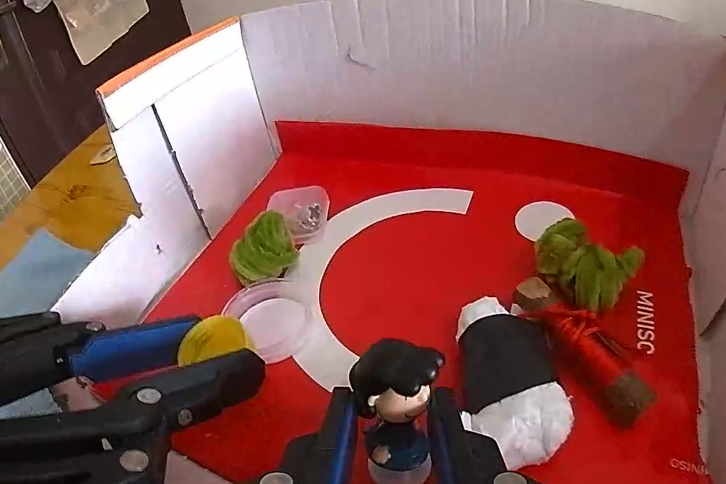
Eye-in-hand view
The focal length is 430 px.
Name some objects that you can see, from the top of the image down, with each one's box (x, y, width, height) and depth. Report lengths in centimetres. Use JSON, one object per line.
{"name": "clear plastic container", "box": [266, 186, 63, 60], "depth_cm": 21.7}
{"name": "green yarn bundle", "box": [229, 210, 69, 76], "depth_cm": 19.3}
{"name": "green yarn bundle", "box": [535, 218, 109, 94], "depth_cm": 15.6}
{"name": "clear plastic container", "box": [222, 279, 90, 85], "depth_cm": 18.8}
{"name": "black and white roll", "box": [457, 297, 117, 172], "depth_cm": 12.7}
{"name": "red cylindrical bundle", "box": [525, 305, 131, 122], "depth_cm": 13.5}

